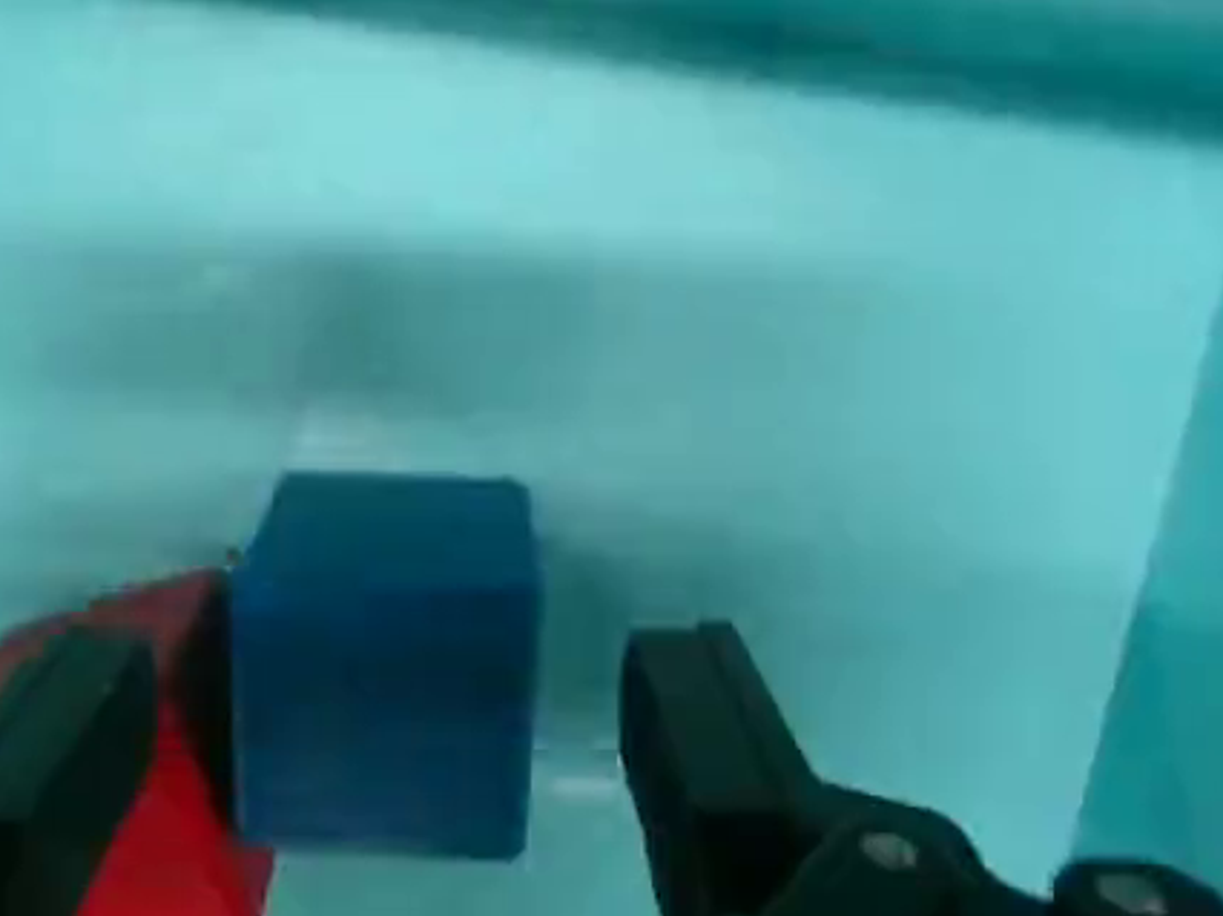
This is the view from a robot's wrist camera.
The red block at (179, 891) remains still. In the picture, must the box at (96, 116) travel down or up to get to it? Down.
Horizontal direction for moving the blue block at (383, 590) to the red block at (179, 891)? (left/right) Left.
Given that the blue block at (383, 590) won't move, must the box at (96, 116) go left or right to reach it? Right.
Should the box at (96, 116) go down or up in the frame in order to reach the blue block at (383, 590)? Down.
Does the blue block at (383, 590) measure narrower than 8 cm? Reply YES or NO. YES.
